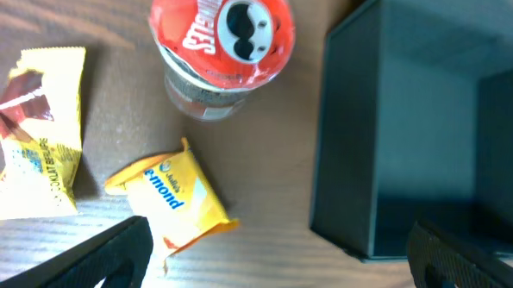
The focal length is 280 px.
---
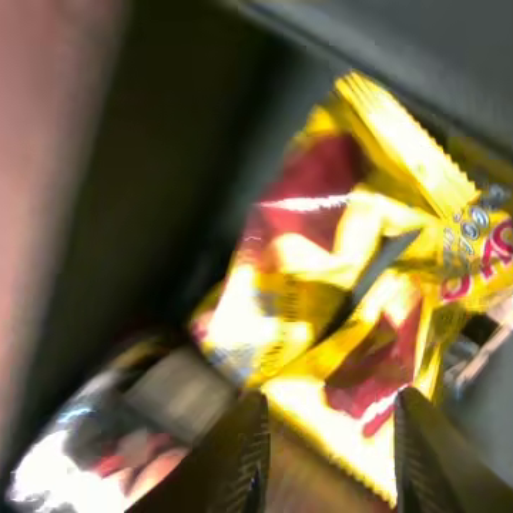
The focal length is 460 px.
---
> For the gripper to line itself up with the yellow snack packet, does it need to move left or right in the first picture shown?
left
